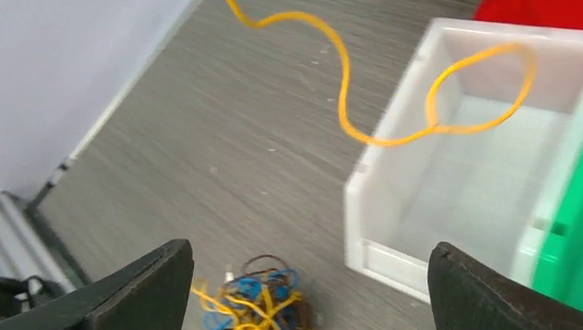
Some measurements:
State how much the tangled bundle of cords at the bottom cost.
Can't tell its price from the photo.
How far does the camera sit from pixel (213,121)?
approx. 0.524 metres
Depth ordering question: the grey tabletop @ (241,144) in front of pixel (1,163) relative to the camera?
yes
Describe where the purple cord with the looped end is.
The looped cord is yellow, not purple; it hangs partly over the white bin.
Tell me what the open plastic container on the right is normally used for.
It is normally used for holding or storing things.
